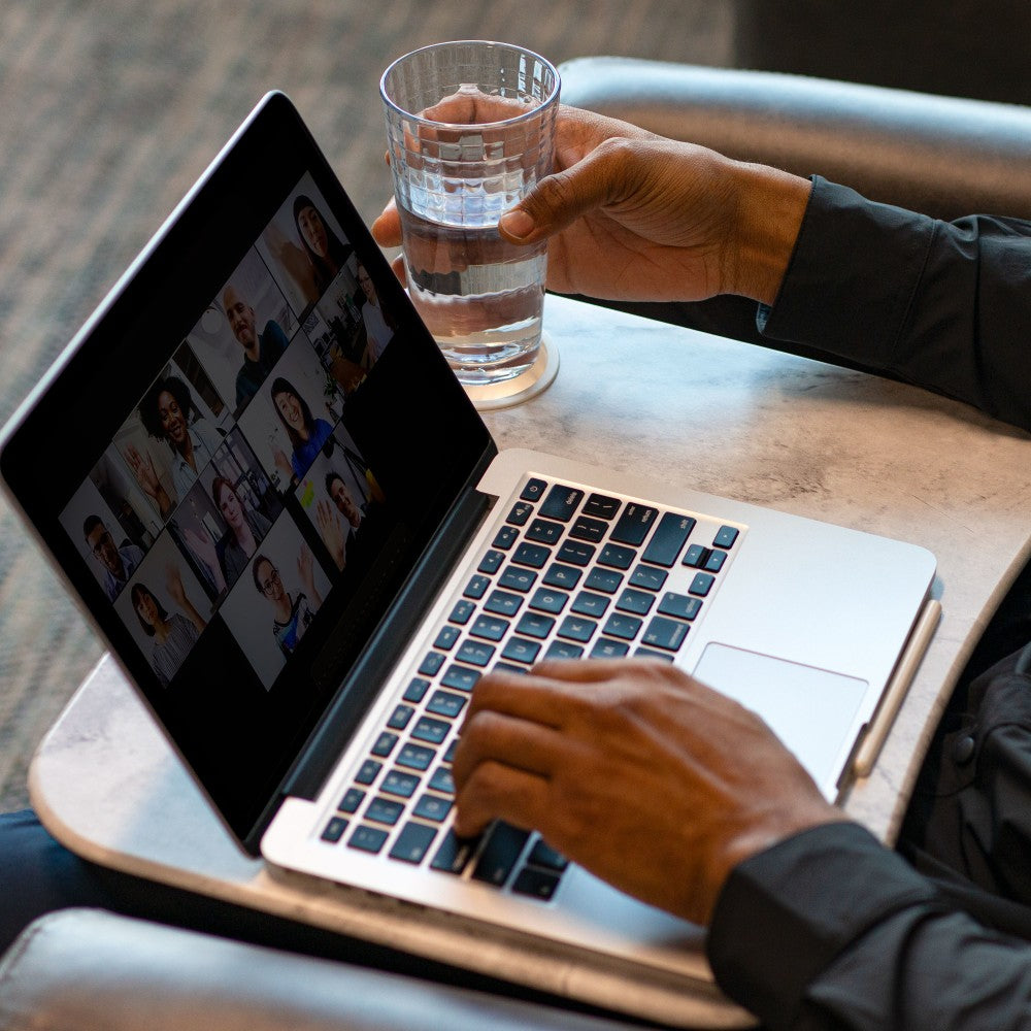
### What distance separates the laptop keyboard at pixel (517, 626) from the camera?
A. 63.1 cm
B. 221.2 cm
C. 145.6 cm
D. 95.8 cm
D

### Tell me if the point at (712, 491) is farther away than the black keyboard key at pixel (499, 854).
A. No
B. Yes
B

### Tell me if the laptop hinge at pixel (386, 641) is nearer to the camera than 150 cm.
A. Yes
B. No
A

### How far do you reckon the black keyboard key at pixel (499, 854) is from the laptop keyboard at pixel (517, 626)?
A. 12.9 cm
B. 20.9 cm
A

